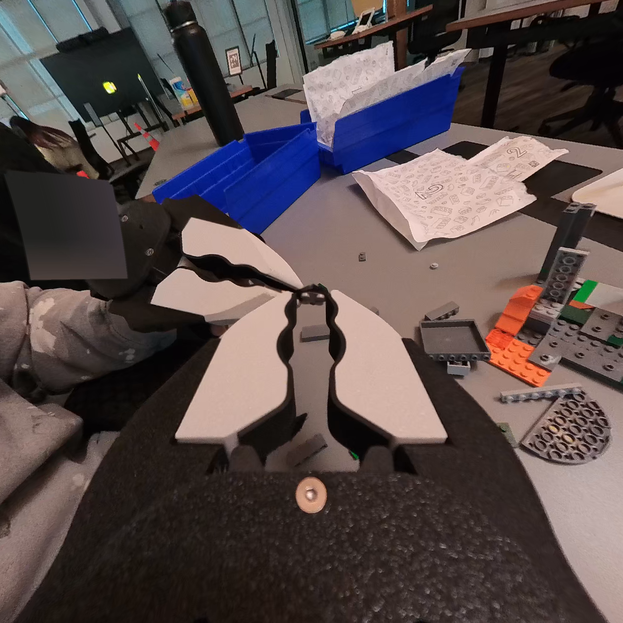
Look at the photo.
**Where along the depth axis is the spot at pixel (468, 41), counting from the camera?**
That's 61.9 in.

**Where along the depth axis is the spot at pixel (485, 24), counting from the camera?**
That's 58.4 in.

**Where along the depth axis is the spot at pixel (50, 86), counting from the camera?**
That's 174.4 in.

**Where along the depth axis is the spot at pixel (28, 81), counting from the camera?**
That's 168.9 in.

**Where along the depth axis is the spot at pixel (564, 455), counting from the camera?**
That's 6.6 in.

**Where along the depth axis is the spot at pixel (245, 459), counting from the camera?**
That's 2.3 in.

